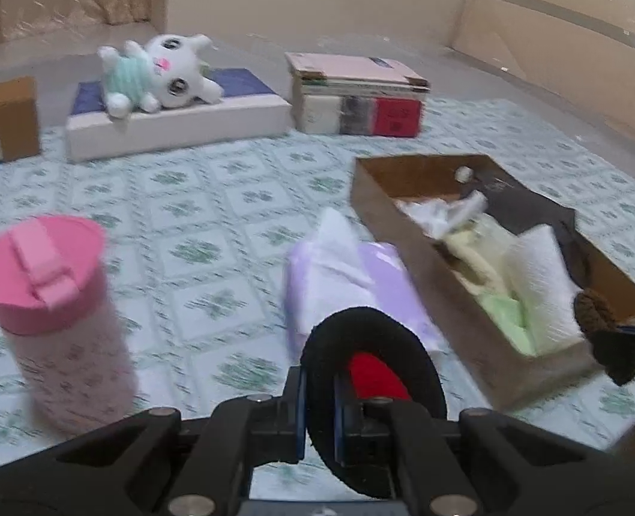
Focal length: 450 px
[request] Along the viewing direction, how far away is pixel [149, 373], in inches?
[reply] Somewhere near 13.2 in.
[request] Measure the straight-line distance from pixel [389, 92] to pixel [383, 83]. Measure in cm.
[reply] That's roughly 2.1 cm.
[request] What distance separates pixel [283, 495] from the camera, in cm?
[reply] Roughly 26.8 cm.
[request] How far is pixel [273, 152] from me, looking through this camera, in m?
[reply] About 0.668 m.
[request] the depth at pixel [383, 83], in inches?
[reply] About 28.8 in.
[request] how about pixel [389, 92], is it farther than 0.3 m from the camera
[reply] yep
